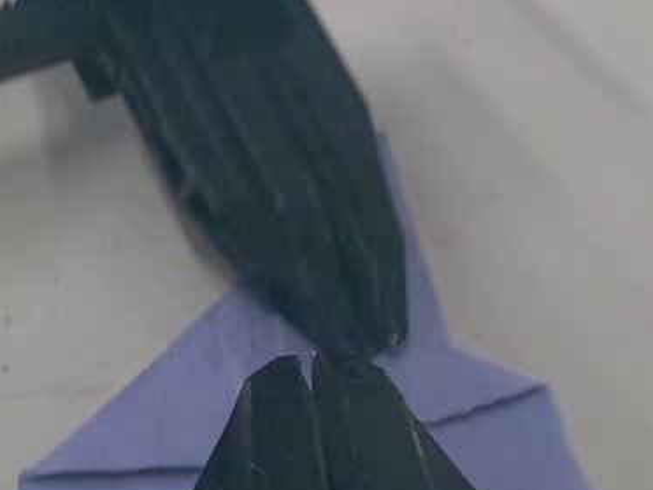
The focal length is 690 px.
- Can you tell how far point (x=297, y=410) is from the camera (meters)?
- ~0.076 m
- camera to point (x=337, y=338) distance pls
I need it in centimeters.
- ~11.2 cm
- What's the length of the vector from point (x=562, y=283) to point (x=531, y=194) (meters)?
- ~0.025 m
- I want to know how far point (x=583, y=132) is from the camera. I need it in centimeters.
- ~17.3 cm
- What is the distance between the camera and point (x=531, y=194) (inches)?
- ~6.1 in
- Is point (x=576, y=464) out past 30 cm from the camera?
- no
